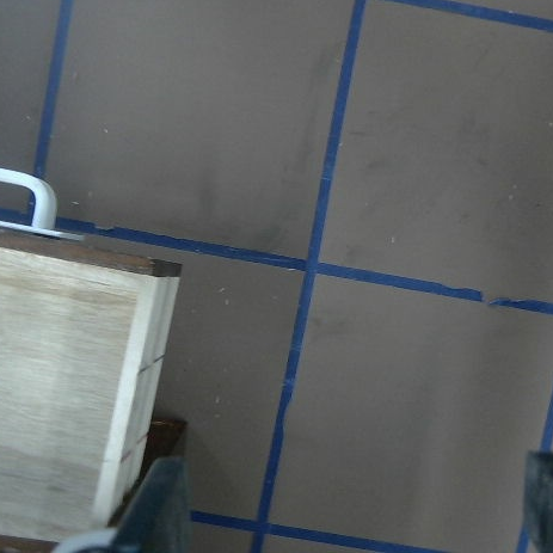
Q: What's the approach-axis offset to the handle @ 43,217 from the fingertips?
A: roughly 0.173 m
Q: Work out how much the end effector should move sideways and vertically to point at the handle @ 43,217.
A: 0.171 m to the left, then 0.070 m up
